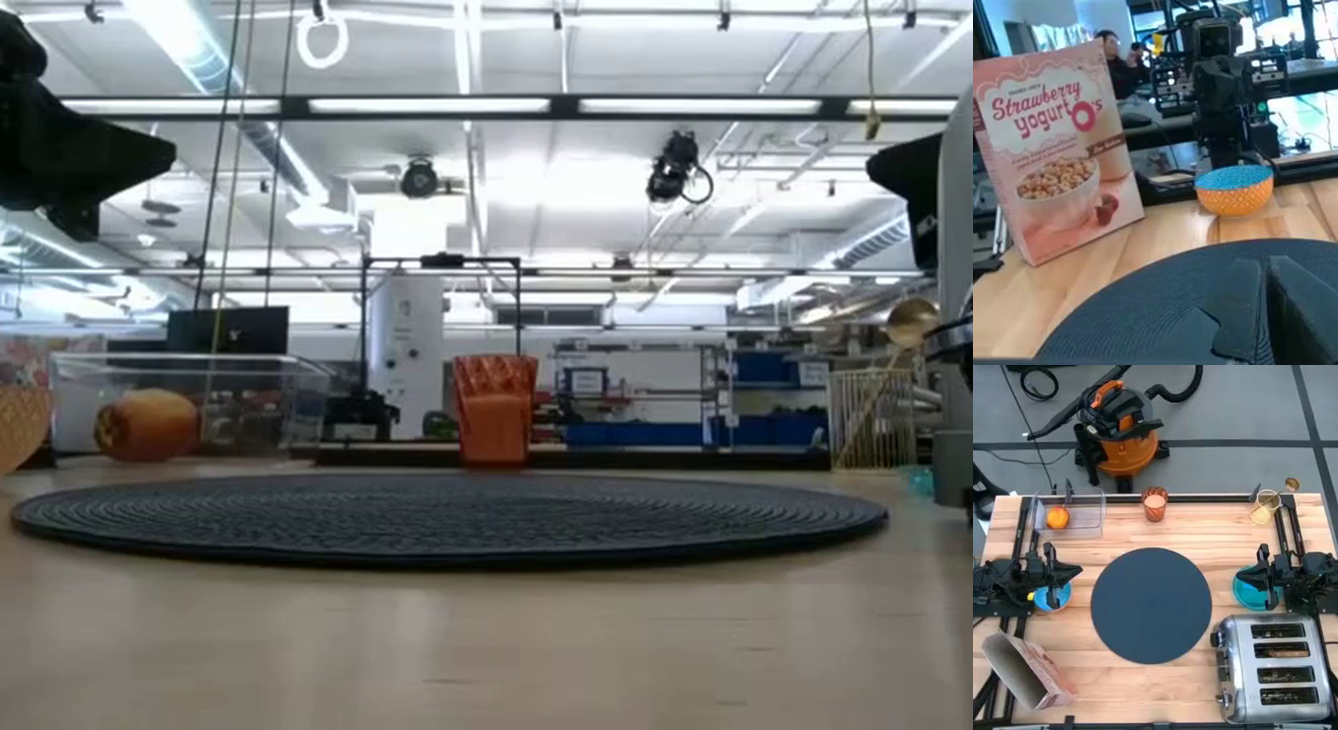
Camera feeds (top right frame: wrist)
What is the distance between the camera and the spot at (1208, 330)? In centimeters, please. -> 7 centimetres
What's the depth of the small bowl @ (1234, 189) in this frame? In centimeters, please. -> 61 centimetres
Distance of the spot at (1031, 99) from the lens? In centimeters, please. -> 61 centimetres
